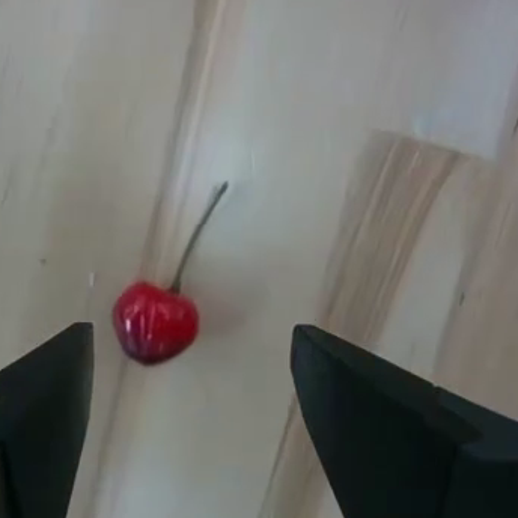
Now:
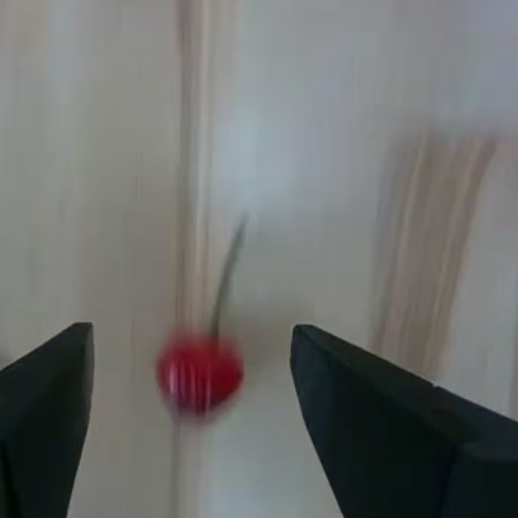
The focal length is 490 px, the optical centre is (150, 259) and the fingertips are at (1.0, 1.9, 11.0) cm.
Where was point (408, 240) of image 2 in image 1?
[368, 228]
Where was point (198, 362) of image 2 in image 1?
[157, 306]
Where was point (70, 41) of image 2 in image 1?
out of view
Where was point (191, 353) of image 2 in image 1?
[153, 295]
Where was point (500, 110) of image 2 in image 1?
[463, 135]
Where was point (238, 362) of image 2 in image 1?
[196, 312]
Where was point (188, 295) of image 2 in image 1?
[158, 242]
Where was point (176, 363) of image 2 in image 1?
[136, 306]
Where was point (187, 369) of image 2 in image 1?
[146, 313]
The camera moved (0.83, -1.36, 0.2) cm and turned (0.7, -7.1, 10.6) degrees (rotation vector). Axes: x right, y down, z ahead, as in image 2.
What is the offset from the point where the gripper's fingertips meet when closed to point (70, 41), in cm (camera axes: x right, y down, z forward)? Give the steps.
Match in image 1: out of view, so can't triangulate
Depth by eye ≈ 13.9 cm
Right of the camera = (x - centre x) * depth / focal length = (70 - 150) * 13.9 / 490 = -2.3 cm
Down from the camera = (y - centre y) * depth / focal length = (41 - 259) * 13.9 / 490 = -6.2 cm
From the fingertips = (right, down, depth) - fingertips = (-2.3, -6.2, 13.9) - (1.0, 1.9, 11.0) = (-3.3, -8.1, 2.9) cm
Between the fingers? no
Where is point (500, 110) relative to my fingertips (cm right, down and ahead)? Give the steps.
Match in image 1: (463, 135)
Lens distortion: small
Corrected for the turn = (463, 135) rotated by (-0.7, 7.1, -10.6) degrees = (523, 64)
Shift in y = 64 - 110 = -46 px
Pixels from centre = 64 - 259 = -195 px
Depth = (focal length * move down - pixels from centre * move ahead) / shift = (490 * (-1.36) - (-195) * 0.2) / (-46) = (-666.4 - (-39)) / (-46) = -627.4 / (-46) = 13.6 cm
Right of the camera ≈ 9.9 cm
Down from the camera ≈ -4.2 cm
From the fingertips = (right, down, depth) - fingertips = (9.9, -4.2, 13.6) - (1.0, 1.9, 11.0) = (8.9, -6.1, 2.6) cm
Between the fingers? no
